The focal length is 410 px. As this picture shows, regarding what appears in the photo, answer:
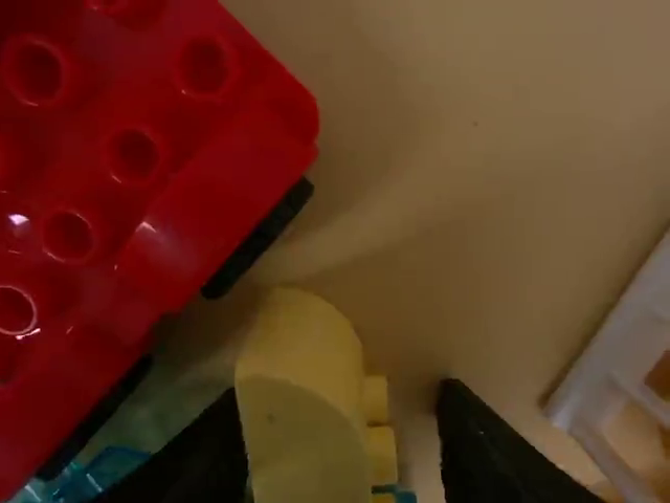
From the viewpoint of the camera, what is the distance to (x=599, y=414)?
88mm

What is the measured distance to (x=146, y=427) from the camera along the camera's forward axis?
0.099 meters

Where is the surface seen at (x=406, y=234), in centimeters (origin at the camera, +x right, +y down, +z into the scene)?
(1.3, -0.4, 8.6)

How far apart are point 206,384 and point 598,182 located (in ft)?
0.315

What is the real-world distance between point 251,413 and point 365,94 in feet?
0.198

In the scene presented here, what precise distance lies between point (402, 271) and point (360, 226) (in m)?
0.013

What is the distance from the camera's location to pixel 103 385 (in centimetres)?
6.6

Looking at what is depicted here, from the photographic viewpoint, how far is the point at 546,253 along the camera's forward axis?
0.087 m

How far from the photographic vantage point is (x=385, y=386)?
8.4 cm

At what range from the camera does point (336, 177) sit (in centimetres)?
8.2

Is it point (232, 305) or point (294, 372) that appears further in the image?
point (232, 305)

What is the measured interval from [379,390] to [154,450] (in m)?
0.061

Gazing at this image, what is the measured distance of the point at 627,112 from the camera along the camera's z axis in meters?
0.078

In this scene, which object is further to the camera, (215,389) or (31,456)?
(215,389)

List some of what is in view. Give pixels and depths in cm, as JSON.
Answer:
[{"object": "red block", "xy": [146, 157], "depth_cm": 6.0}, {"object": "small yellow block", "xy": [304, 398], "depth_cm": 6.4}]

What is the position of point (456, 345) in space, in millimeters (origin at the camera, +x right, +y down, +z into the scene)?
(26, 20, 93)

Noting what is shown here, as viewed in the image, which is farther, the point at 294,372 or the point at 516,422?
the point at 516,422

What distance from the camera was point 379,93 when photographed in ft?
0.256
